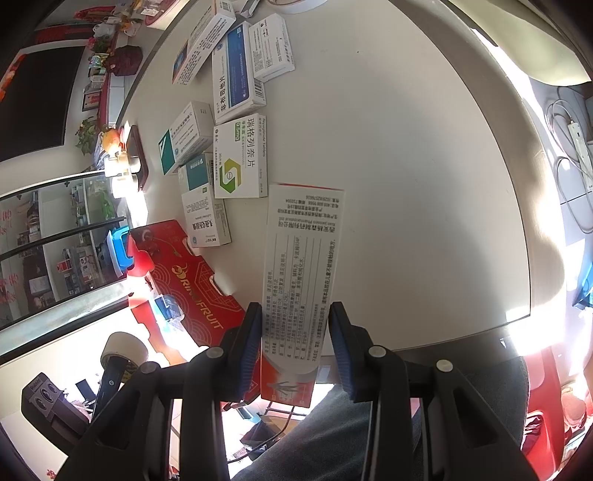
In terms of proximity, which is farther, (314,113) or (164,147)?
(164,147)

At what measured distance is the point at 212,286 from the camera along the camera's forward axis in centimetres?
32.6

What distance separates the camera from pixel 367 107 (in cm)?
17.0

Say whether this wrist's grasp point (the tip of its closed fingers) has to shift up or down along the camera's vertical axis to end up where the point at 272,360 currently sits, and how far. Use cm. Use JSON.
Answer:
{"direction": "down", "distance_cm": 2.6}

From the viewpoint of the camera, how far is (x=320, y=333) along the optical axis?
0.364 ft

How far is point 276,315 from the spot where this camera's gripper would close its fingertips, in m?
0.019

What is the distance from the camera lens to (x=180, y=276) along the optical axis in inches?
12.03

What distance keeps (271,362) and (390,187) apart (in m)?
0.166

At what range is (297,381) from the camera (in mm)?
118

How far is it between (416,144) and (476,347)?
0.676ft

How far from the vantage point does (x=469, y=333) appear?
16.8cm

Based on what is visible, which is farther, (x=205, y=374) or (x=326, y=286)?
(x=326, y=286)

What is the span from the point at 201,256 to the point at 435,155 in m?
0.336

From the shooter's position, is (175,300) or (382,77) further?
(175,300)

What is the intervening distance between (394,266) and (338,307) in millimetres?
113

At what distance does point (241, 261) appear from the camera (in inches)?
11.80

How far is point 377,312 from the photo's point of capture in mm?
220

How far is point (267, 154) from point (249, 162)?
0.022 metres

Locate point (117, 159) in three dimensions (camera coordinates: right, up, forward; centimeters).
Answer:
(-47.3, 24.5, 44.7)

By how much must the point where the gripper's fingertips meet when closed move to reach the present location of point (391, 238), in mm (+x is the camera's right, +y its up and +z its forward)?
(87, 47, 66)

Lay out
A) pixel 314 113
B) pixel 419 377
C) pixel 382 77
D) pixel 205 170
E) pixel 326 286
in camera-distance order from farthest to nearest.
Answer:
pixel 205 170 > pixel 314 113 > pixel 382 77 > pixel 326 286 > pixel 419 377

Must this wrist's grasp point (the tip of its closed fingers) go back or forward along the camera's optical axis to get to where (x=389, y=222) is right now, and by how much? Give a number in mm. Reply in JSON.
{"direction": "forward", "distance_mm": 63}

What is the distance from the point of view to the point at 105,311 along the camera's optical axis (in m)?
0.988

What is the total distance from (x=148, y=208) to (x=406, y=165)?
20.14 inches

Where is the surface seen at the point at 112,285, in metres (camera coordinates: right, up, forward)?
(-1.121, -0.217, 1.089)

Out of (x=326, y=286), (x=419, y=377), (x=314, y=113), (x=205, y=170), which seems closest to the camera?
(x=419, y=377)

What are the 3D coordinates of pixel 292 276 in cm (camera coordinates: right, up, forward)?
(0.0, -1.2, 10.8)
